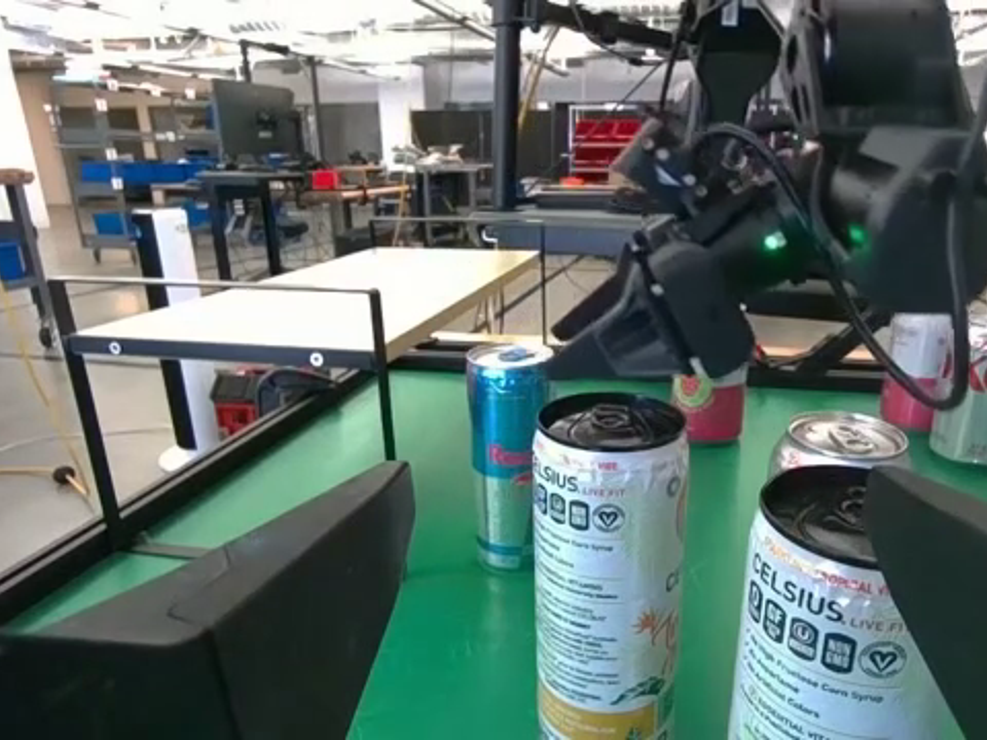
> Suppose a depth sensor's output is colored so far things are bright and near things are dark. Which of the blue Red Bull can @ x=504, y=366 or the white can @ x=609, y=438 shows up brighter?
the blue Red Bull can
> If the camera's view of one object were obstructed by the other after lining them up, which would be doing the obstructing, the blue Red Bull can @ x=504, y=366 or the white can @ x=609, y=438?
the white can
